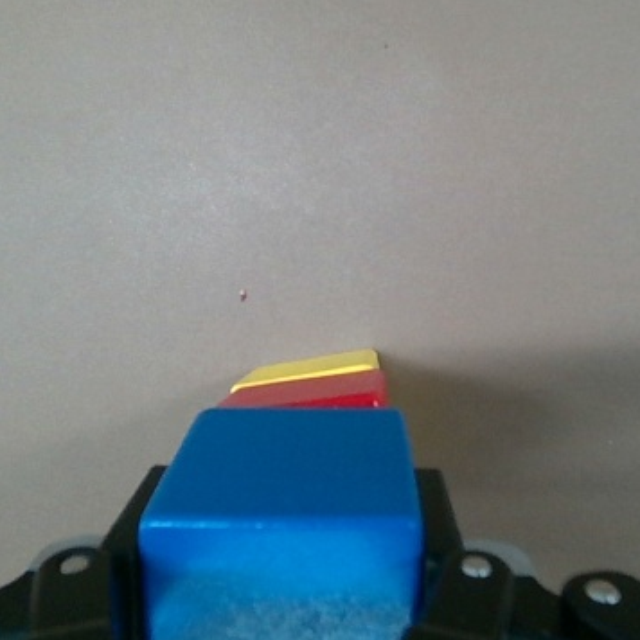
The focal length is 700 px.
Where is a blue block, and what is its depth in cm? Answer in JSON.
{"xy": [279, 538], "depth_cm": 12.0}
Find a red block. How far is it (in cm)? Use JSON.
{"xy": [364, 387], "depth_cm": 21.4}
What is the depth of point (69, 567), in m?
0.12
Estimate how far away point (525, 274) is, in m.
0.27
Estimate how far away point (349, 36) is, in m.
0.28
